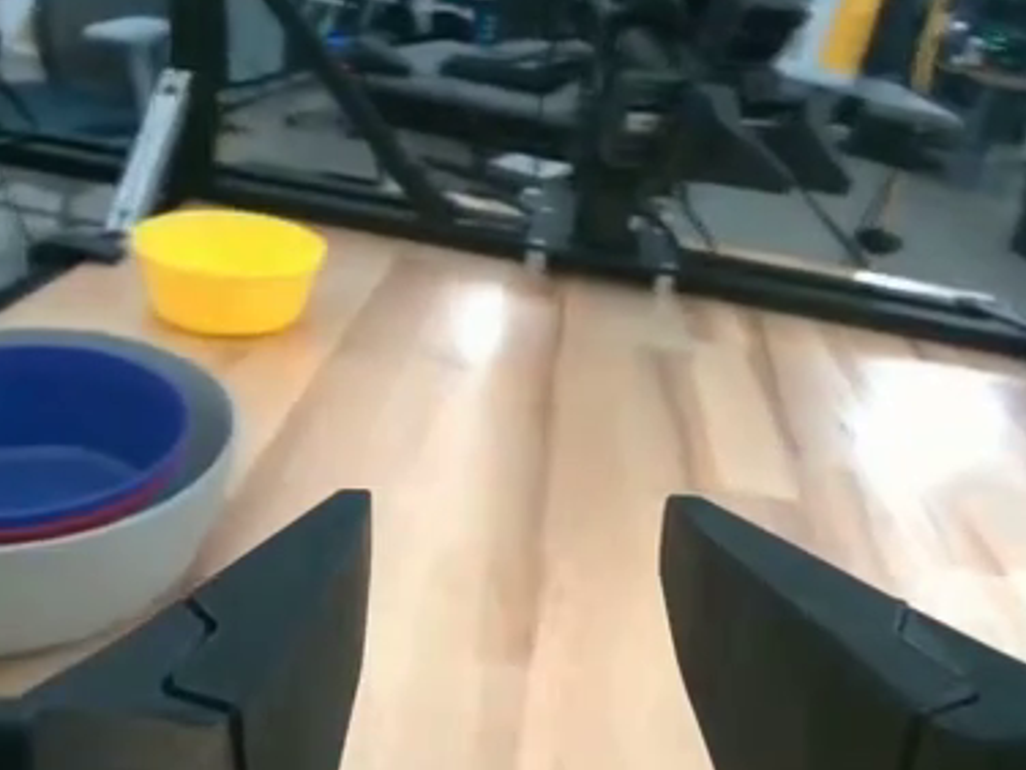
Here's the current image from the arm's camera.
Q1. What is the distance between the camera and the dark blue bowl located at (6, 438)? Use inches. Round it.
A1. 15in.

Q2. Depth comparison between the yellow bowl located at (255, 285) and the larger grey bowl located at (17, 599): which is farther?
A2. The yellow bowl.

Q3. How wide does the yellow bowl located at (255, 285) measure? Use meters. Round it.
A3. 0.10m.

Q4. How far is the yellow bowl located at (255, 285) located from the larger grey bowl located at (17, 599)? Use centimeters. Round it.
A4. 28cm.

